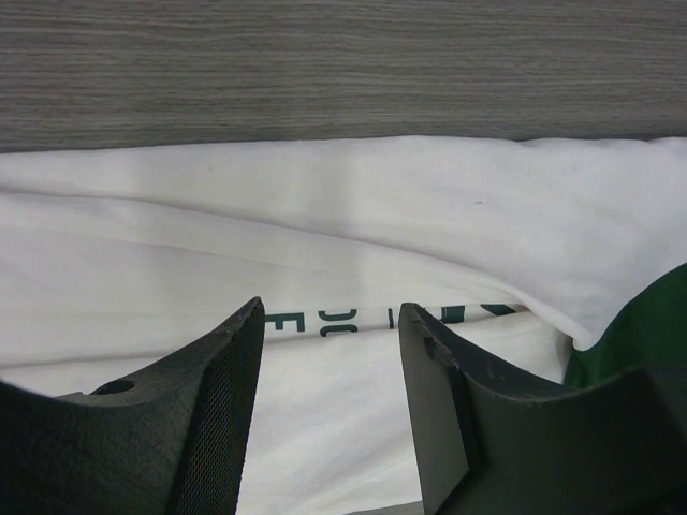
**Question:** Is it the case that pixel <589, 114> is closer to the camera than pixel <143, 77>? True or false?
**Answer:** False

**Question:** Which of pixel <183, 424> and pixel <568, 42> is the camera farther from?
**Answer:** pixel <568, 42>

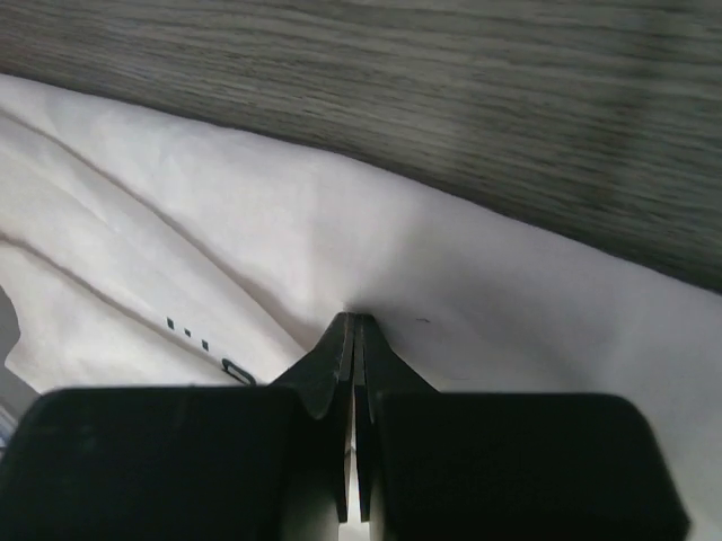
**Question:** Is it the case that pixel <531, 231> is closer to the camera than pixel <201, 41>? True or false?
**Answer:** True

**Question:** Which of pixel <457, 104> and pixel <311, 195> is the camera farther from?
**Answer:** pixel <311, 195>

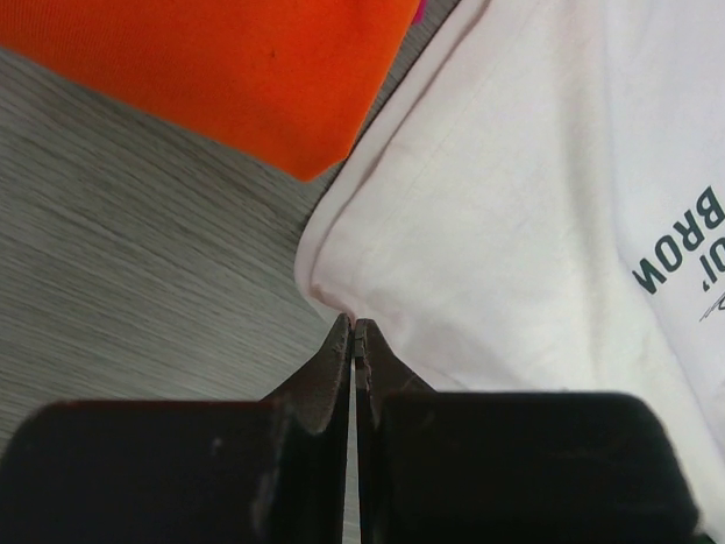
**Question:** Is it the case that pixel <471, 326> is closer to the camera than pixel <76, 289>? True or false?
**Answer:** False

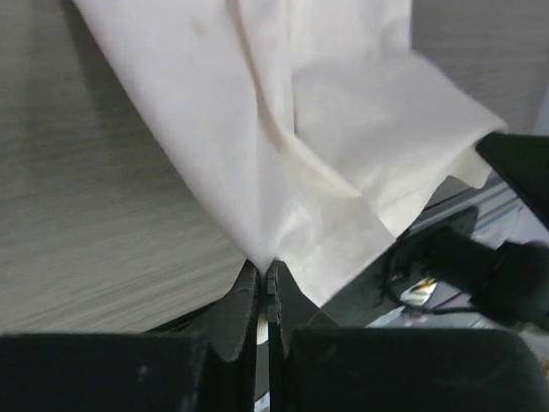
**Question:** Is it the case that pixel <303, 196> is closer to the camera than pixel <330, 150>? True or false?
**Answer:** True

